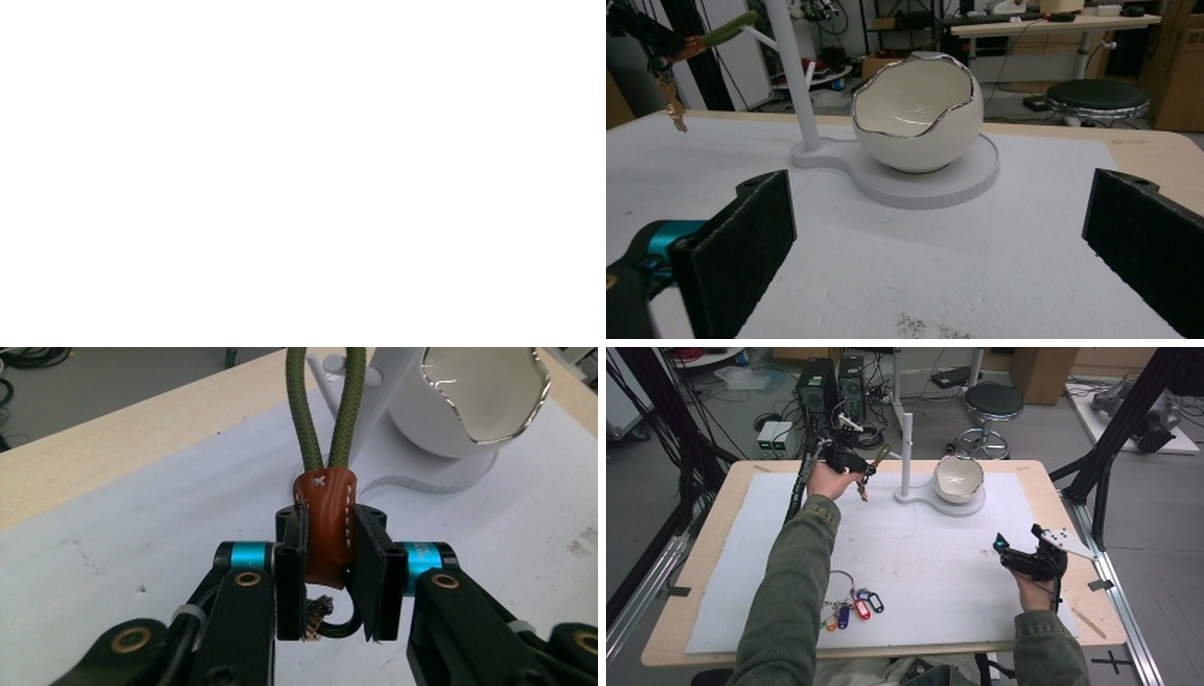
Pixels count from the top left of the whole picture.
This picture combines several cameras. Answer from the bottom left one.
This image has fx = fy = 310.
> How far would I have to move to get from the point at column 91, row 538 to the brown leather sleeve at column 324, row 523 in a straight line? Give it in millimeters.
Close to 206 millimeters.
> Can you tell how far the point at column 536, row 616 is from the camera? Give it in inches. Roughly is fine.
Maybe 11 inches.
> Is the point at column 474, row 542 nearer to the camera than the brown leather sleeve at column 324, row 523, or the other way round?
The nearer one is the brown leather sleeve at column 324, row 523.
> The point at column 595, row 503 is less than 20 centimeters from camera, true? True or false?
false
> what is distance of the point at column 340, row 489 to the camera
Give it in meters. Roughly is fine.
I'd say 0.10 meters.
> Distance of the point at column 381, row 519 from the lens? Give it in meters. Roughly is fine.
Roughly 0.10 meters from the viewpoint.
